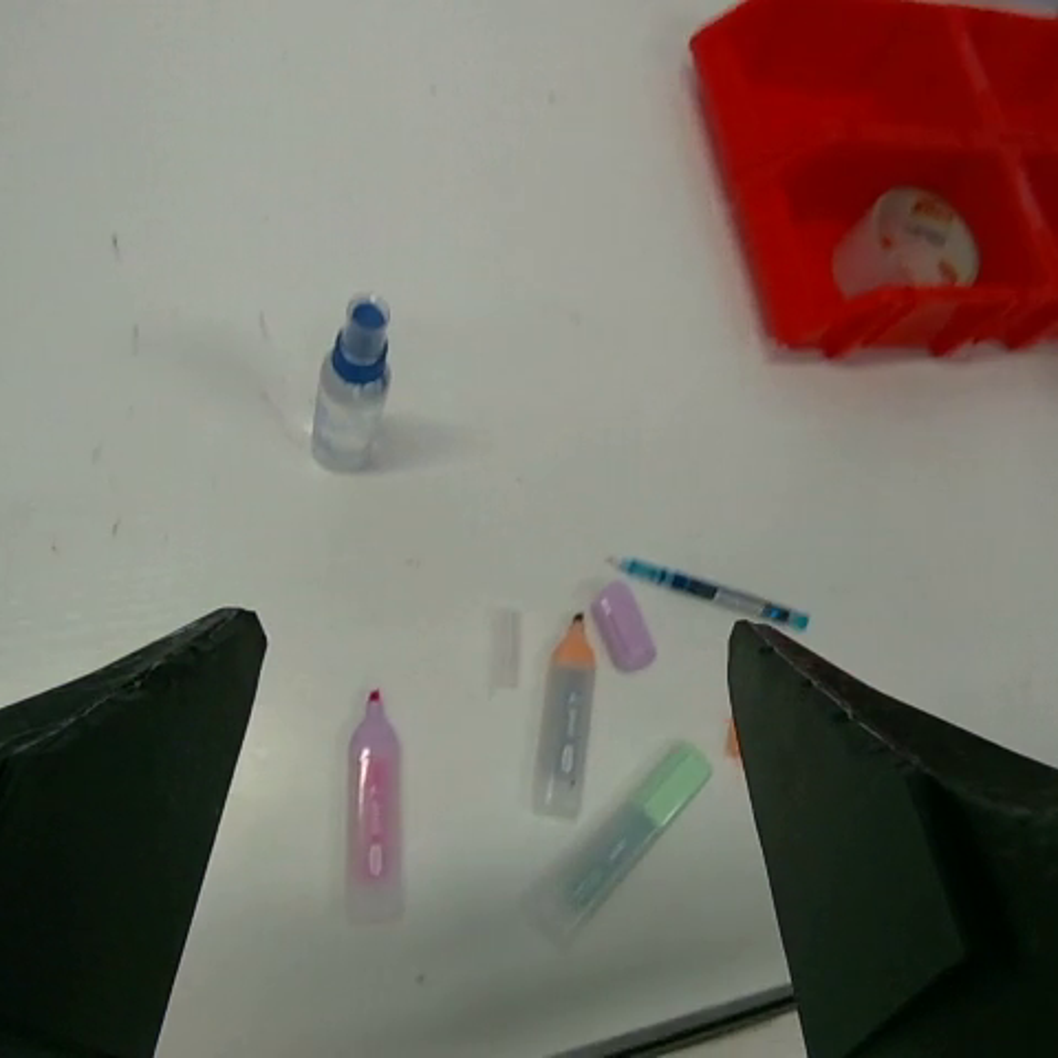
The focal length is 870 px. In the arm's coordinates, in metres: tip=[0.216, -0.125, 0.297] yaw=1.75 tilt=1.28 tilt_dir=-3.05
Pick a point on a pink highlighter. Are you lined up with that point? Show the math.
Pink highlighter: pixel (375, 750)
Where the gripper would land if lowered vertically: (327, 787)
Error right in the picture ≈ 0.020 m
Error up in the picture ≈ 0.018 m
Picture right, in the arm's axes = (cos(yaw), sin(yaw)) = (cos(1.75), sin(1.75)) = (-0.178, 0.984)
Picture up, in the arm's axes = (-sin(yaw), cos(yaw)) = (-0.984, -0.178)
Move = error right × picture right + error up × picture up = 0.020 × (-0.178, 0.984) + 0.018 × (-0.984, -0.178) = (-0.021, 0.016) m
Goal = tip + move = (0.216, -0.125) + (-0.021, 0.016) = (0.195, -0.109) m
Length of the move = √((-0.021)² + 0.016²) = 0.026 m
Lined up (within 0.02 m)? 0.026 ≥ 0.02, so no
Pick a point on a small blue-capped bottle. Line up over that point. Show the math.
Small blue-capped bottle: pixel (355, 375)
Where the gripper would land if lowered vertically: (327, 787)
Error right in the picture ≈ -0.013 m (measured in the arm's xy plane; from this camera angle, the point appears right of the landing spot)
Error up in the picture ≈ 0.158 m
Picture right, in the arm's axes = (cos(yaw), sin(yaw)) = (cos(1.75), sin(1.75)) = (-0.178, 0.984)
Picture up, in the arm's axes = (-sin(yaw), cos(yaw)) = (-0.984, -0.178)
Move = error right × picture right + error up × picture up = -0.013 × (-0.178, 0.984) + 0.158 × (-0.984, -0.178) = (-0.153, -0.041) m
Goal = tip + move = (0.216, -0.125) + (-0.153, -0.041) = (0.063, -0.166) m
Length of the move = √((-0.153)² + (-0.041)²) = 0.158 m
Lined up before the move (within 0.02 m)? 0.158 ≥ 0.02, so no
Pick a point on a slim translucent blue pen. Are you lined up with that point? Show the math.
Slim translucent blue pen: pixel (748, 605)
Where the gripper would land if lowered vertically: (327, 787)
Error right in the picture ≈ 0.222 m
Error up in the picture ≈ 0.108 m
Picture right, in the arm's axes = (cos(yaw), sin(yaw)) = (cos(1.75), sin(1.75)) = (-0.178, 0.984)
Picture up, in the arm's axes = (-sin(yaw), cos(yaw)) = (-0.984, -0.178)
Move = error right × picture right + error up × picture up = 0.222 × (-0.178, 0.984) + 0.108 × (-0.984, -0.178) = (-0.146, 0.199) m
Goal = tip + move = (0.216, -0.125) + (-0.146, 0.199) = (0.070, 0.074) m
Length of the move = √((-0.146)² + 0.199²) = 0.247 m
Lined up (within 0.02 m)? 0.247 ≥ 0.02, so no
